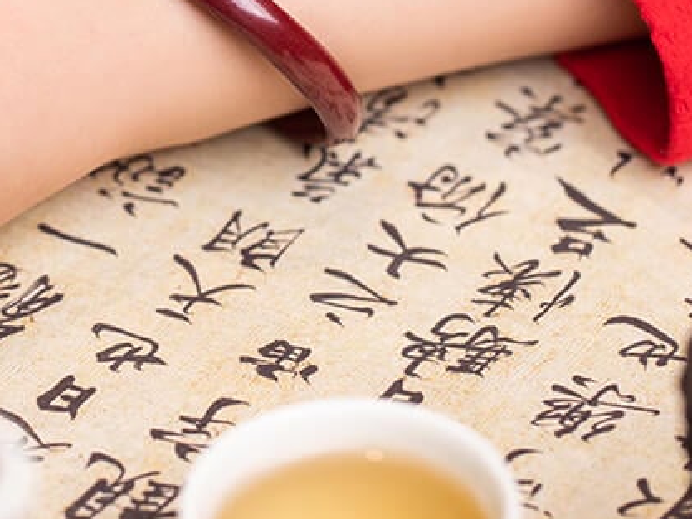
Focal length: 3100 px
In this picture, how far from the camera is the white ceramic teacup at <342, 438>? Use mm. 560 millimeters
